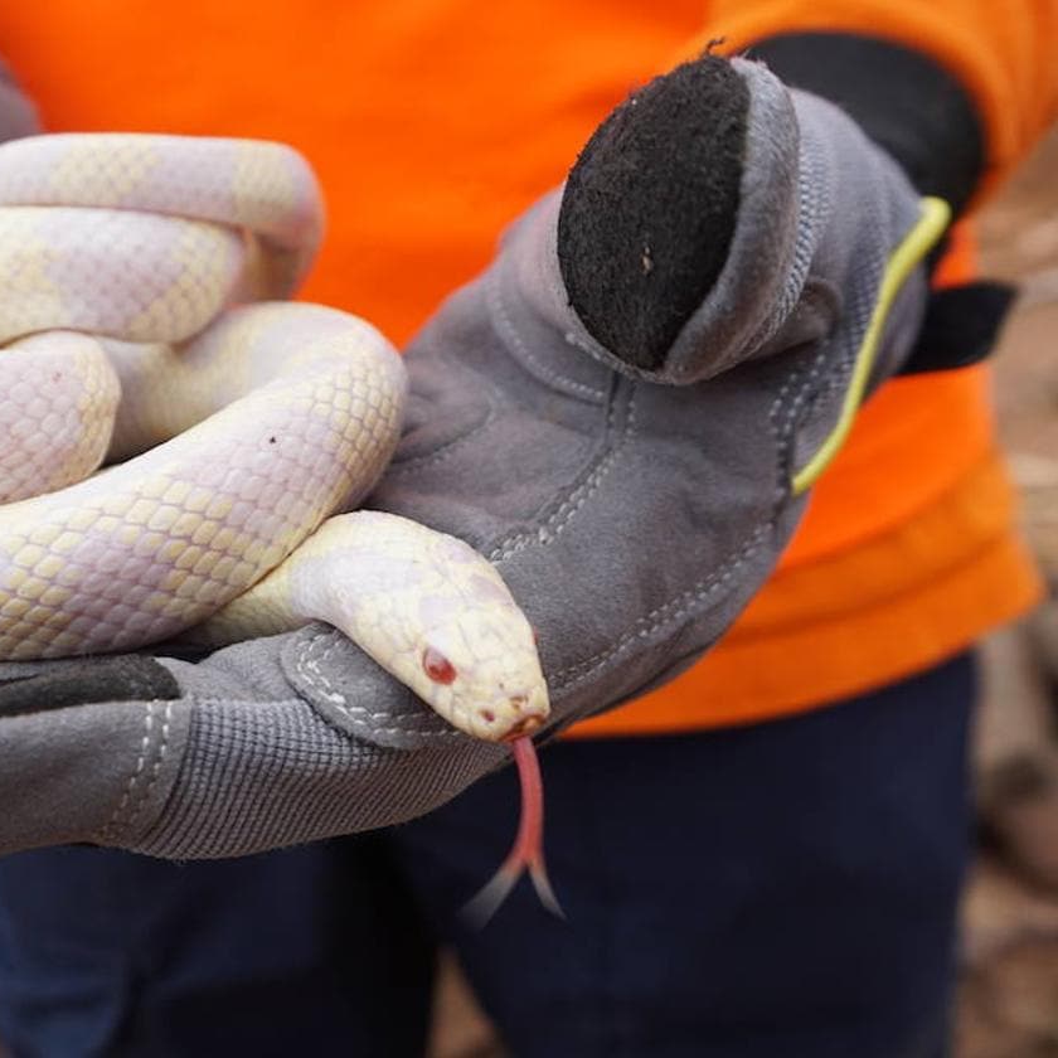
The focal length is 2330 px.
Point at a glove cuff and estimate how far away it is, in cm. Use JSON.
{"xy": [891, 103], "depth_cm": 45.5}
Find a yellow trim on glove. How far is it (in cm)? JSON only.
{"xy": [872, 334], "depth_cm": 41.6}
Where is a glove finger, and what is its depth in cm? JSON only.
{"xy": [158, 770], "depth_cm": 36.1}
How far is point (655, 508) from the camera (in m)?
0.41
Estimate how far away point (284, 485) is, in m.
0.41
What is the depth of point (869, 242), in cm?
41.1
